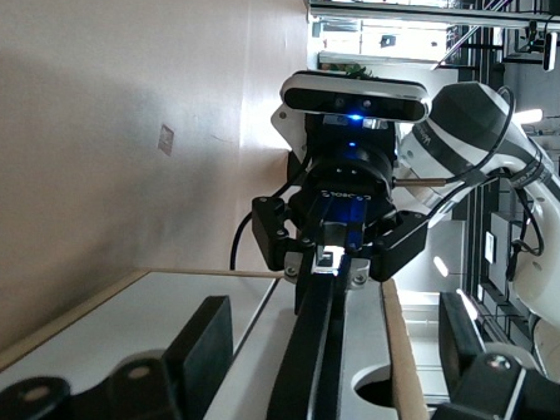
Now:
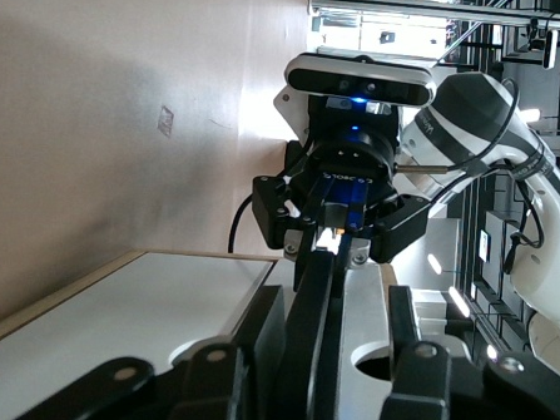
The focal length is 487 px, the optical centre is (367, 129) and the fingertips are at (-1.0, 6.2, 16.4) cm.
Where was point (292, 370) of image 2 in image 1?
[290, 397]
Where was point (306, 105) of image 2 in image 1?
[303, 123]
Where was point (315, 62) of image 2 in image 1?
[310, 80]
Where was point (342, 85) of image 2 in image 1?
[338, 103]
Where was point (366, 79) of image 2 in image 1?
[361, 96]
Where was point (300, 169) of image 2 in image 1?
[299, 187]
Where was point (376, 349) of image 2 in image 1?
[375, 372]
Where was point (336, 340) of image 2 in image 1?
[336, 364]
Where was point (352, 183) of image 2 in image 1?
[351, 201]
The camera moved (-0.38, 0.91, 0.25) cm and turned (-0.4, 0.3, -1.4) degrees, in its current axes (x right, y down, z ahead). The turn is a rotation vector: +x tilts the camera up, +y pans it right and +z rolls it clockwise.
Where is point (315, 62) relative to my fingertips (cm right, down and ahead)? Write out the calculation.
Same point in image 1: (310, 80)
Lens distortion: small
Without the rotation = (310, 80) rotated by (0.4, -0.3, 1.4) degrees = (309, 75)
Disparity in y = 75 - 62 = 13 px
Pixels from centre = 75 - 129 = -54 px
Depth = (focal length × move down - pixels from centre × move ahead) / disparity = (487 × 0.91 - (-54) × 0.25) / 13 = (443.17 - (-13.5)) / 13 = 456.67 / 13 = 35.1 cm
Right of the camera = (x - centre x) × depth / focal length = (315 - 367) × 35.1 / 487 = -3.7 cm
Down from the camera = (y - centre y) × depth / focal length = (62 - 129) × 35.1 / 487 = -4.8 cm
Offset = (right, down, depth) - fingertips = (-3.7, -4.8, 35.1) - (-1.0, 6.2, 16.4) = (-2.7, -11.0, 18.7) cm
Between the fingers? no
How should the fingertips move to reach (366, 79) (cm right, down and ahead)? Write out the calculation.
Same point in image 1: (361, 96)
Lens distortion: small
Without the rotation = (361, 96) rotated by (0.4, -0.3, 1.4) degrees = (359, 92)
Disparity in y = 92 - 79 = 13 px
Pixels from centre = 92 - 129 = -37 px
Depth = (focal length × move down - pixels from centre × move ahead) / disparity = (487 × 0.91 - (-37) × 0.25) / 13 = (443.17 - (-9.25)) / 13 = 452.42 / 13 = 34.8 cm
Right of the camera = (x - centre x) × depth / focal length = (366 - 367) × 34.8 / 487 = -0.1 cm
Down from the camera = (y - centre y) × depth / focal length = (79 - 129) × 34.8 / 487 = -3.6 cm
Offset = (right, down, depth) - fingertips = (-0.1, -3.6, 34.8) - (-1.0, 6.2, 16.4) = (0.9, -9.8, 18.4) cm
Between the fingers? no
